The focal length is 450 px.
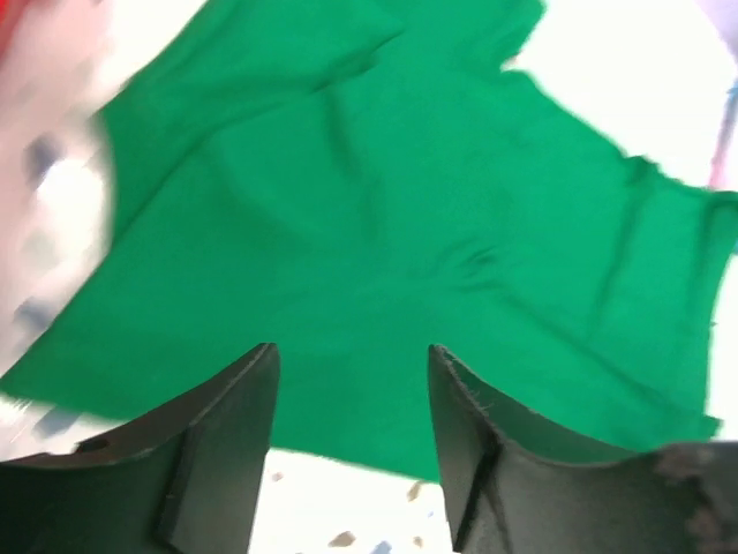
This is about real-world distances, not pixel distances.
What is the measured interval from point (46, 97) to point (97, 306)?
0.333ft

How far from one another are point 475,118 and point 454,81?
3.0 centimetres

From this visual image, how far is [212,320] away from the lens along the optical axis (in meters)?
0.24

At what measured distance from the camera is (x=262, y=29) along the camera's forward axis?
247 mm

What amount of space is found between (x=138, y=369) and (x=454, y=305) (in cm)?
20.4

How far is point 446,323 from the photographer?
1.052 ft

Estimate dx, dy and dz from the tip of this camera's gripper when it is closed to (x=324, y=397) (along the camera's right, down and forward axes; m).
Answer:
(-0.023, 0.047, 0.125)

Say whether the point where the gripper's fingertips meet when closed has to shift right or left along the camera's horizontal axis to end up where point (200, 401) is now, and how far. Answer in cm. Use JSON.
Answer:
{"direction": "left", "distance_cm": 2.9}

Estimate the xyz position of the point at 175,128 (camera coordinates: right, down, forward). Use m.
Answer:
(-0.103, -0.078, 0.229)

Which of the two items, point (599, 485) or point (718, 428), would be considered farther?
point (718, 428)

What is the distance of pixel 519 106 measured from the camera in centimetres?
35.2

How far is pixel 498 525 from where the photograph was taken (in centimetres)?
6.9

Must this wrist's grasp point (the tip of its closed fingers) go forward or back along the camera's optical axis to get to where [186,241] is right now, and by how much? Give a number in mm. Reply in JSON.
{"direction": "forward", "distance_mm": 85}

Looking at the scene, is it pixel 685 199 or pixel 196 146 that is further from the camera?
pixel 685 199

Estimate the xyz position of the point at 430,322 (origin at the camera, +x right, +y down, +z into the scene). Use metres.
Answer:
(0.038, 0.029, 0.313)

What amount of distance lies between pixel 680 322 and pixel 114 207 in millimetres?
523

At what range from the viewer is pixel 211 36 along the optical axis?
0.24m

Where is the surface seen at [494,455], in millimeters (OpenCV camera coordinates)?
(19, 28, 72)

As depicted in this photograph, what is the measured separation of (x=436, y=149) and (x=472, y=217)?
0.06m

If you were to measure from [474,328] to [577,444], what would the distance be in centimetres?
26.5

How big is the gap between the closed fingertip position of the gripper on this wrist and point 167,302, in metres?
0.13

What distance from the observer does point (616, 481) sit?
1.66 inches

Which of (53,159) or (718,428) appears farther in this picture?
(718,428)

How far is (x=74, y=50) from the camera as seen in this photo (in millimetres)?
215

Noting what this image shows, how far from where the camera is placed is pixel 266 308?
256 mm

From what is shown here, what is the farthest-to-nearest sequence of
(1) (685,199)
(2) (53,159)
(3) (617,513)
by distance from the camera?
1. (1) (685,199)
2. (2) (53,159)
3. (3) (617,513)

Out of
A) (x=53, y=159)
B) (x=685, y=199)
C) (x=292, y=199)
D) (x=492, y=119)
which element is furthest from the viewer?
(x=685, y=199)
